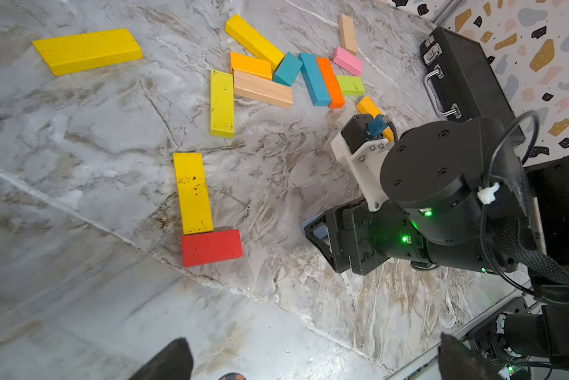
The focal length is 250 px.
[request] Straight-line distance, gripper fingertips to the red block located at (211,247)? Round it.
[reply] approximately 20 centimeters
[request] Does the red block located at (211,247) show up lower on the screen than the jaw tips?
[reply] no
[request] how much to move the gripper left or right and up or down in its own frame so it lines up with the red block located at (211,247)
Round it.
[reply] 11 centimeters left and 7 centimeters down
